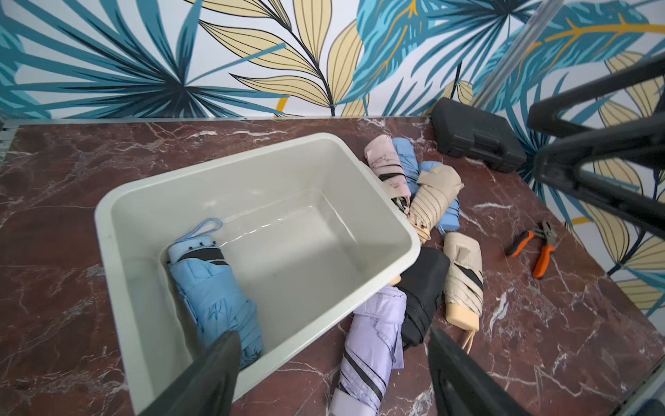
Of the off-white storage box near <287, 169> and the crumpled sky-blue folded umbrella near <215, 299>, nearest the camera position is the crumpled sky-blue folded umbrella.
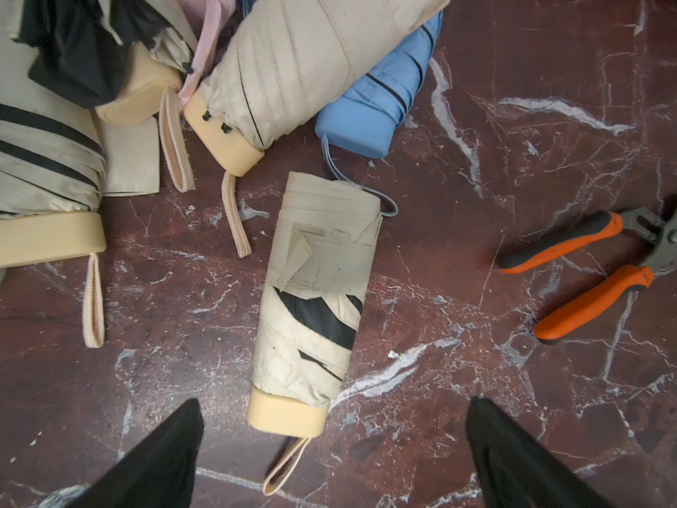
Of pixel <90, 251> and the red marble desk near <596, 133>, nearest the camera position is pixel <90, 251>.
